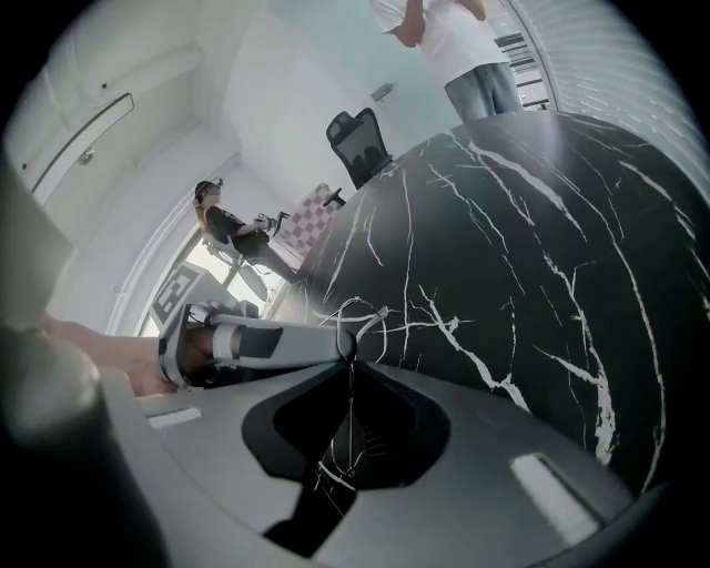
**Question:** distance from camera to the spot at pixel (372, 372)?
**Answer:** 0.09 m

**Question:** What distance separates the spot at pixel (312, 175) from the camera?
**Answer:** 2.11 m

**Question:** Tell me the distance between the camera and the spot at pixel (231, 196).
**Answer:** 2.31 m

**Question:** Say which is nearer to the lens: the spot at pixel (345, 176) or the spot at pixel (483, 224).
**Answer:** the spot at pixel (483, 224)

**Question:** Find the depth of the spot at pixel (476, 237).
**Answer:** 0.15 m

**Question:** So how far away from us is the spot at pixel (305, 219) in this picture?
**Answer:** 1.37 m

